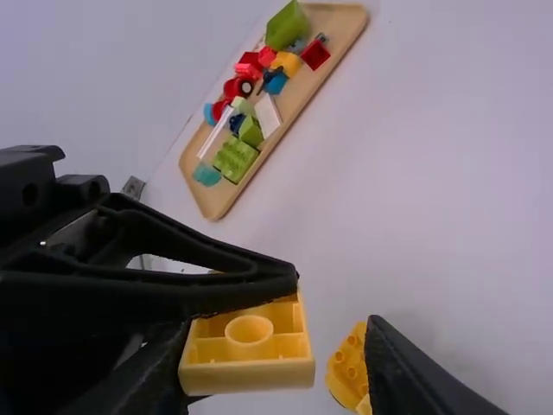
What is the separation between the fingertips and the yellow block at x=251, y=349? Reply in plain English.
Looks like 1.4 cm.
